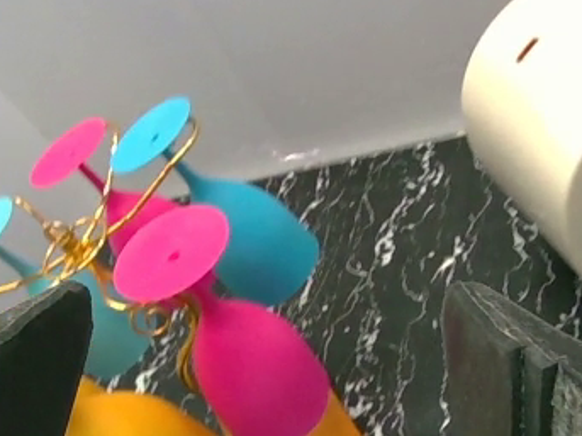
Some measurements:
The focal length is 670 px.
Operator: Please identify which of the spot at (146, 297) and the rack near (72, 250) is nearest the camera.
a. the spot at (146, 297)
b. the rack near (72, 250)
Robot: a.
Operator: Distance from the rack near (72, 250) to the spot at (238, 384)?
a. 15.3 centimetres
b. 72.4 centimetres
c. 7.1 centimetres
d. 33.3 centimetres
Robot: a.
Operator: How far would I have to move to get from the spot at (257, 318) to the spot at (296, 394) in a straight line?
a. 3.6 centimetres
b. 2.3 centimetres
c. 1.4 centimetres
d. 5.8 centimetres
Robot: d.
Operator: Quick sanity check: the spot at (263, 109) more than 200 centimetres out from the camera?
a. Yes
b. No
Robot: b.
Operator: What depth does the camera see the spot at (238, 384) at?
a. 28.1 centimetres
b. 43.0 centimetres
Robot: b.
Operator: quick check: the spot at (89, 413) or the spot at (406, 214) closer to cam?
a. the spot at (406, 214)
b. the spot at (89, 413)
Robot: b.
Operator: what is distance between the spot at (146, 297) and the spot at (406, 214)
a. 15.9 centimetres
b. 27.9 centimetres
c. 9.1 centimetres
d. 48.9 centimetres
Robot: d.
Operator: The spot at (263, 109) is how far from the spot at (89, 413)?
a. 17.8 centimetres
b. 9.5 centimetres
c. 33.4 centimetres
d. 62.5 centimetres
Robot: d.
